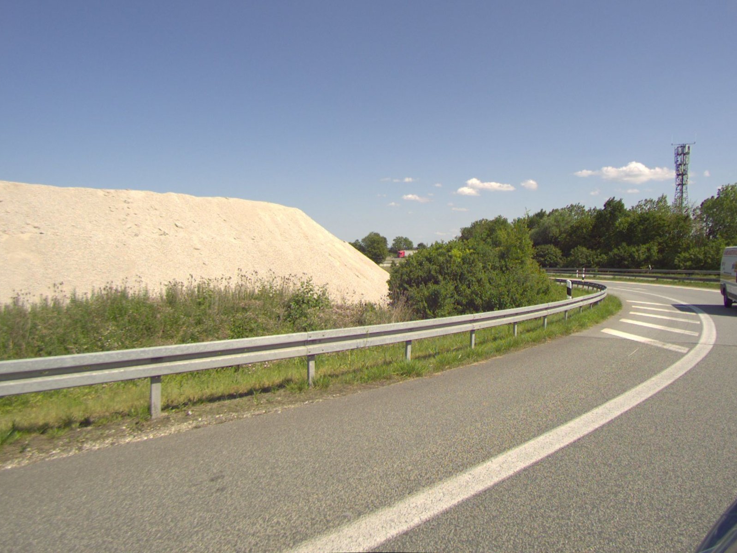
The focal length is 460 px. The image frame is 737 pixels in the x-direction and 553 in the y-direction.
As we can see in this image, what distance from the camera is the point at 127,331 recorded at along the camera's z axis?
13.6m

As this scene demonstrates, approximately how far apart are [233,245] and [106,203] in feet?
28.4

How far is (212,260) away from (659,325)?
26.0 meters

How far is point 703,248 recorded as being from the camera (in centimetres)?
5868

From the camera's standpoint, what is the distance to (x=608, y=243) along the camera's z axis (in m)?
76.6

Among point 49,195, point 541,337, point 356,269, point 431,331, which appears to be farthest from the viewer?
point 356,269

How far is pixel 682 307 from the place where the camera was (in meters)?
18.7

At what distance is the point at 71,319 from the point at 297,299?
7.00 m

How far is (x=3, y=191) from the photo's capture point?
28874 mm

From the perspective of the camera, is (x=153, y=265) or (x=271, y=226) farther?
(x=271, y=226)

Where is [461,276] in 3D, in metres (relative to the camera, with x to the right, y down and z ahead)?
(4.32, -0.02, 21.03)

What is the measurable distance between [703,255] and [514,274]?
49885 millimetres

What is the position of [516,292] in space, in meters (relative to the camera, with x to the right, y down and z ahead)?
(5.47, 0.57, 16.70)

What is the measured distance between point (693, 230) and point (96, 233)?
230 feet

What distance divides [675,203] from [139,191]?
79.7 m

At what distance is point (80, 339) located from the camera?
43.1 feet

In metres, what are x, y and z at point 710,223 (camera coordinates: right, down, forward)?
(44.61, -6.59, 57.92)

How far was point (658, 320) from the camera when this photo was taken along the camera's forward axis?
14083mm

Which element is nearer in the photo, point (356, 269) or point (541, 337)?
point (541, 337)

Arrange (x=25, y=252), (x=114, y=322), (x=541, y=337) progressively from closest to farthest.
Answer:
(x=541, y=337)
(x=114, y=322)
(x=25, y=252)

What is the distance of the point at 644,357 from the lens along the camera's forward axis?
8.01 metres

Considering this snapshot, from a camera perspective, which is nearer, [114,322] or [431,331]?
[431,331]

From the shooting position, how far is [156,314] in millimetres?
15106
